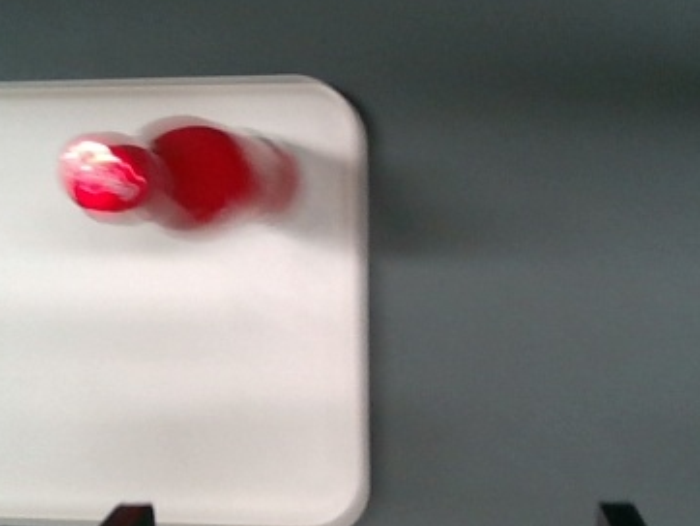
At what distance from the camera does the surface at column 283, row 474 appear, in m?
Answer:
0.453 metres
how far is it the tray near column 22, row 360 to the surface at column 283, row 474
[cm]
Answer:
17.5 centimetres
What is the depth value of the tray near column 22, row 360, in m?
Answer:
0.472 metres
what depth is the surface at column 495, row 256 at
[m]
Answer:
0.422 metres
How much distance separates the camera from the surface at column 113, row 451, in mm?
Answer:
468 millimetres
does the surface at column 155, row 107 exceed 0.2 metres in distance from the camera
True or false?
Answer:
true
